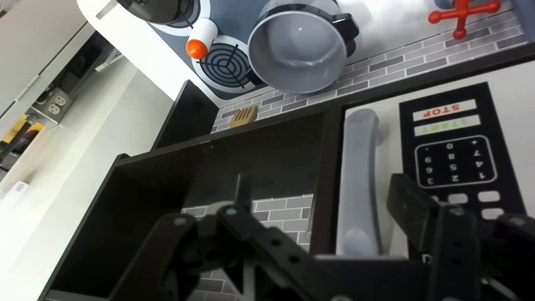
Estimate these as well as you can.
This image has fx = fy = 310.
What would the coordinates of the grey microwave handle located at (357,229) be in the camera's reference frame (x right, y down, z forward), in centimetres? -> (4.3, 3.7, 14.6)
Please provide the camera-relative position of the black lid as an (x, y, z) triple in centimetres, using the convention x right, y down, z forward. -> (-14.0, -19.1, 42.5)
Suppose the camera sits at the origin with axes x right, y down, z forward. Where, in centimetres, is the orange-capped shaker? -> (-8.8, -16.1, 42.2)
